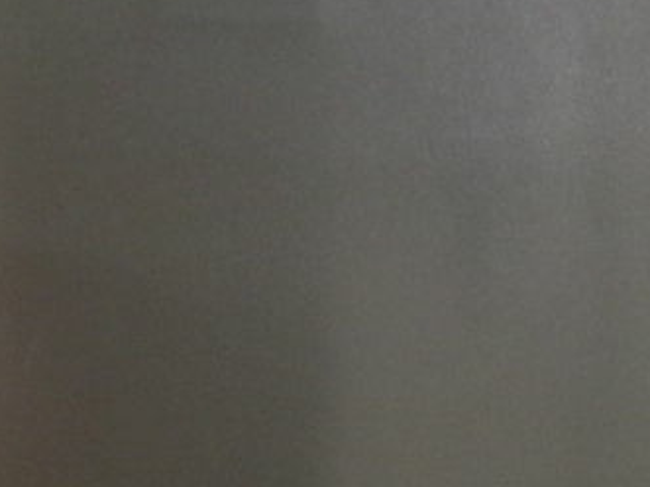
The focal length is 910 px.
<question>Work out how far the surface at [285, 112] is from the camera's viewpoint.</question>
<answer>It's roughly 306 mm from the lens.</answer>
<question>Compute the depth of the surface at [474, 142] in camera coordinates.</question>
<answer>It's about 299 mm away.</answer>
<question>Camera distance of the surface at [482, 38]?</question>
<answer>I'd say 306 mm.</answer>
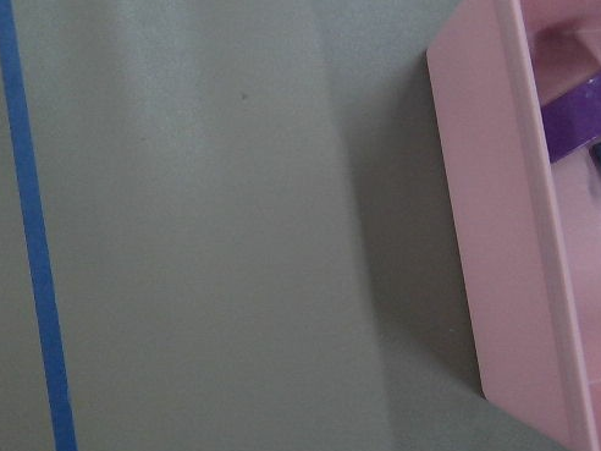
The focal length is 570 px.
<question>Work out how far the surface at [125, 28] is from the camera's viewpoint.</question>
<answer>It's roughly 313 mm from the lens.</answer>
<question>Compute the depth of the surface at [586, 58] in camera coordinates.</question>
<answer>It's about 373 mm away.</answer>
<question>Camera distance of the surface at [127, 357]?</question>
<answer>I'd say 295 mm.</answer>
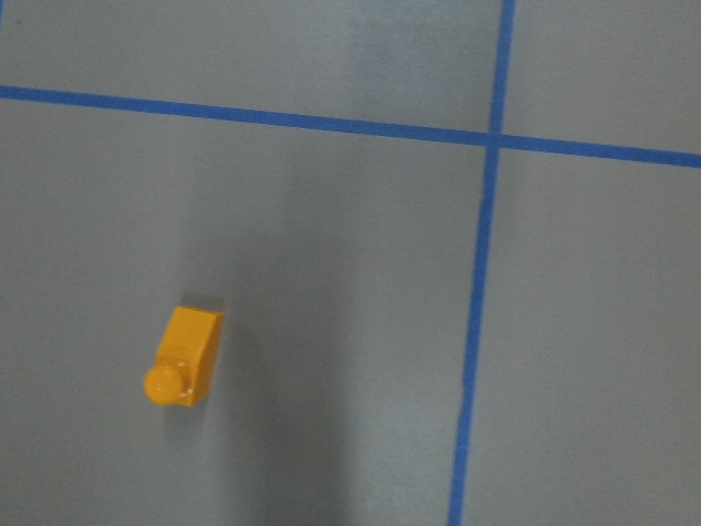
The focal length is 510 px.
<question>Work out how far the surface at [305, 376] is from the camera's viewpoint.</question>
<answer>It's roughly 371 mm from the lens.</answer>
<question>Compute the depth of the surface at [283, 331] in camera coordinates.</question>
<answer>It's about 373 mm away.</answer>
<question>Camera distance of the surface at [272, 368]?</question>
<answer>I'd say 372 mm.</answer>
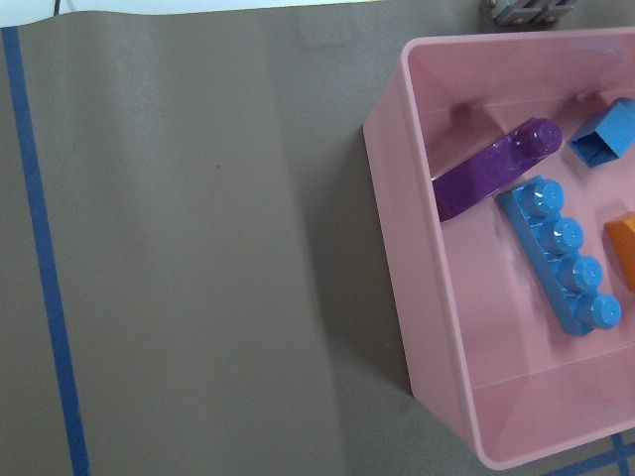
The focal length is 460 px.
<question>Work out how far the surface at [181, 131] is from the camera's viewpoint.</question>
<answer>It's roughly 329 mm from the lens.</answer>
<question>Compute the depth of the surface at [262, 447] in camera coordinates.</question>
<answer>It's about 320 mm away.</answer>
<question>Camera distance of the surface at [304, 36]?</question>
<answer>I'd say 356 mm.</answer>
